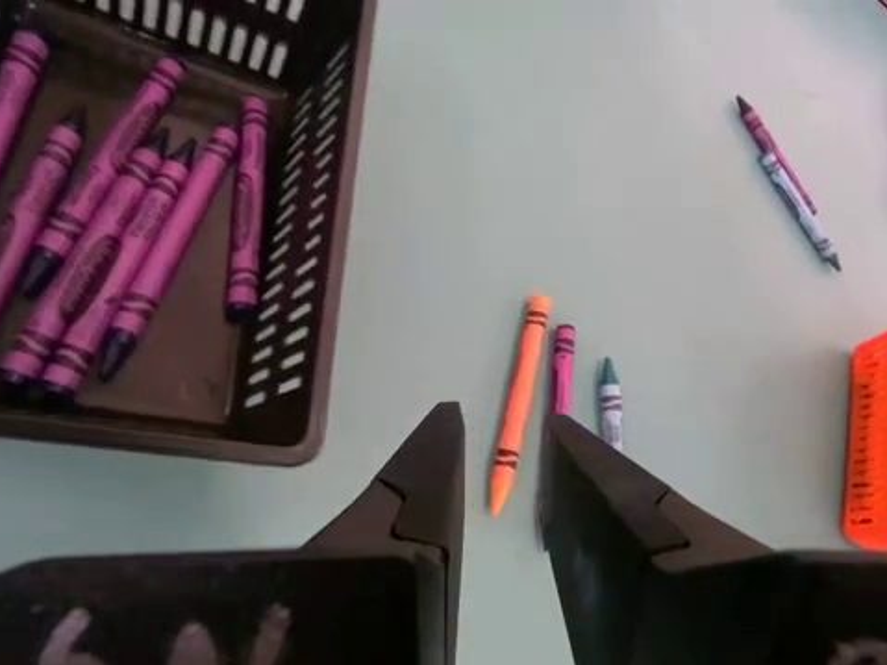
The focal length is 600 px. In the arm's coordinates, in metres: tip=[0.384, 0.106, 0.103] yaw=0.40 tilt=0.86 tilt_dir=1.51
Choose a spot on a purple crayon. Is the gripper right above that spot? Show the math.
Purple crayon: pixel (560, 367)
Where the gripper would land: (338, 505)
Error right in the picture: about 0.088 m
Error up in the picture: about 0.059 m
Picture right, in the arm's axes = (cos(yaw), sin(yaw)) = (cos(0.40), sin(0.40)) = (0.921, 0.389)
Picture up, in the arm's axes = (-sin(yaw), cos(yaw)) = (-0.389, 0.921)
Move = error right * picture right + error up * picture up = 0.088 * (0.921, 0.389) + 0.059 * (-0.389, 0.921) = (0.058, 0.089) m
Target = tip + move = (0.384, 0.106) + (0.058, 0.089) = (0.442, 0.195) m
Length of the move = sqrt(0.058^2 + 0.089^2) = 0.106 m
Lined up (within 0.02 m)? 0.106 >= 0.02, so no
